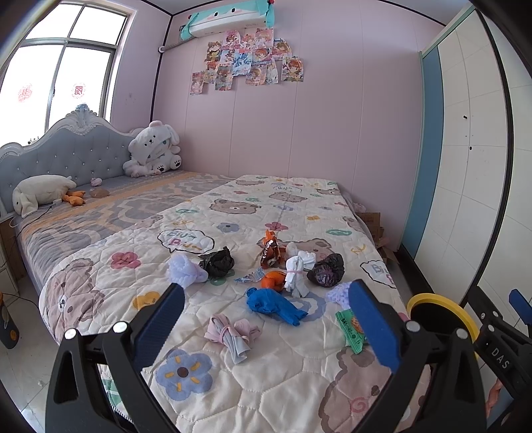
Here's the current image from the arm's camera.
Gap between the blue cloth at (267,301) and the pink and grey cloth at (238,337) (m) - 0.026 metres
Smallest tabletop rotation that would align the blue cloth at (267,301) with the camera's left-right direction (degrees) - 21°
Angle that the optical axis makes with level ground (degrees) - 17°
